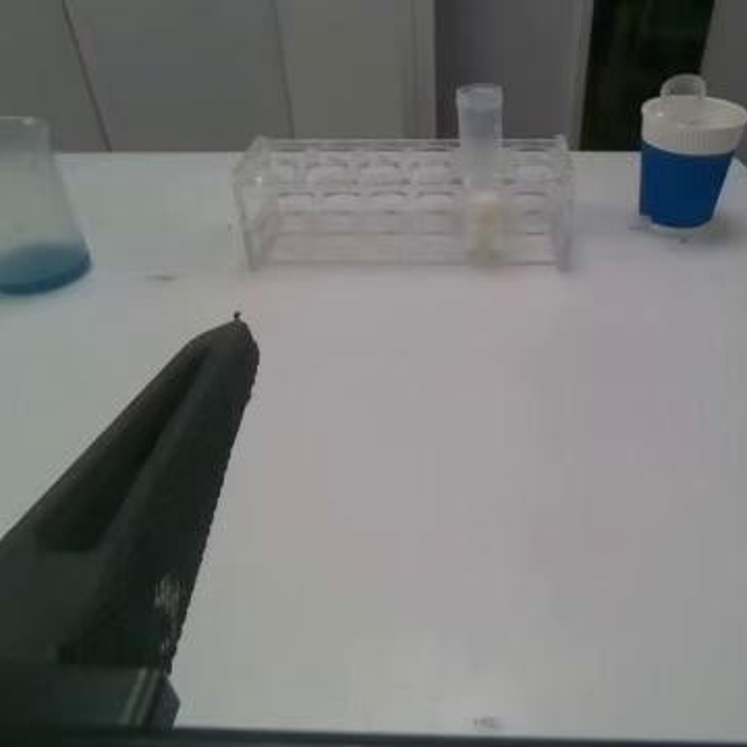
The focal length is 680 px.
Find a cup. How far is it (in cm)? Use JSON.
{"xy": [694, 123], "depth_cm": 50.1}
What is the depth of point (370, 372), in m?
0.40
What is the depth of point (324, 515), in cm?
32.1
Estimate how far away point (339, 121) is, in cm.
126.5
